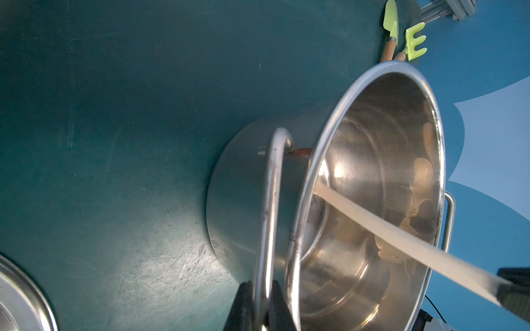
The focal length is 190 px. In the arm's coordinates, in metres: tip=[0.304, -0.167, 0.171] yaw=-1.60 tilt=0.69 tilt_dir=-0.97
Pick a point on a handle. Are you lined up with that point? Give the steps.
Handle: pixel (262, 290)
Going straight down, the gripper lands at: (191, 205)
Error right in the image: about -0.011 m (as if seen from straight overhead; perspective puts the point's pixel right of the landing spot)
Error up in the image: about 0.007 m (as if seen from straight overhead; perspective puts the point's pixel below the landing spot)
Image right, in the arm's axes = (cos(yaw), sin(yaw)) = (cos(-1.60), sin(-1.60)) = (-0.029, -1.000)
Image up, in the arm's axes = (-sin(yaw), cos(yaw)) = (1.000, -0.029)
Move = error right * image right + error up * image up = -0.011 * (-0.029, -1.000) + 0.007 * (1.000, -0.029) = (0.007, 0.011) m
Target = tip + move = (0.304, -0.167) + (0.007, 0.011) = (0.311, -0.156) m
Length of the move = sqrt(0.007^2 + 0.011^2) = 0.013 m
Lined up (within 0.02 m)? 0.013 < 0.02, so yes
